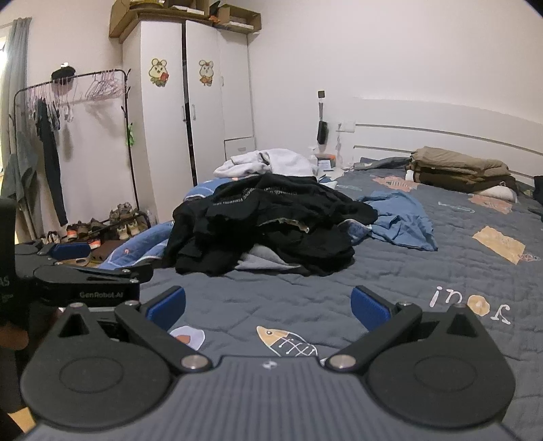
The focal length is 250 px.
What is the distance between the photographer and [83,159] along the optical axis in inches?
66.48

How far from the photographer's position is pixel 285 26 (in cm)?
178.1

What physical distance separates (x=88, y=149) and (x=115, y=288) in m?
2.249

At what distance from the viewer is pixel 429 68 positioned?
118.0 cm

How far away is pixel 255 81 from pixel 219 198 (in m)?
2.206

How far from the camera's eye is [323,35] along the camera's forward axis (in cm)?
160.5

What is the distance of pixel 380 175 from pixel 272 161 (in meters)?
0.671

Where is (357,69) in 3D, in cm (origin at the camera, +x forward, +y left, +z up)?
(155.9, -67.3, 120.2)

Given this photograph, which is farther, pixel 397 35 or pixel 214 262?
pixel 397 35

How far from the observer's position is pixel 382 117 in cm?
154.3

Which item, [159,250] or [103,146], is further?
[103,146]

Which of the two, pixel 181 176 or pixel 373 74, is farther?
pixel 181 176

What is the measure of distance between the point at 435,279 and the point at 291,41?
2256 millimetres

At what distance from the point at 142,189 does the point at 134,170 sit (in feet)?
0.637

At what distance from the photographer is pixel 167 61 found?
1.598m

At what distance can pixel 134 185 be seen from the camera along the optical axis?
202.9 cm

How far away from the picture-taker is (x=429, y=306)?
388mm

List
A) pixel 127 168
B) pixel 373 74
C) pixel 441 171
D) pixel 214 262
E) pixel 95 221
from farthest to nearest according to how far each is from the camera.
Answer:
pixel 127 168, pixel 95 221, pixel 373 74, pixel 441 171, pixel 214 262

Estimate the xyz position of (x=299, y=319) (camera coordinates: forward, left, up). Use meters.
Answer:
(0.406, -0.053, -0.157)

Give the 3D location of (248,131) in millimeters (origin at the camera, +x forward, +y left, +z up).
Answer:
(2453, 208, 981)

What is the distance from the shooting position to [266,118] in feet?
7.672

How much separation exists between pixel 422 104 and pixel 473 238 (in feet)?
3.810

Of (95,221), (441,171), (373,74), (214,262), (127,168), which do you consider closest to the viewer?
(214,262)
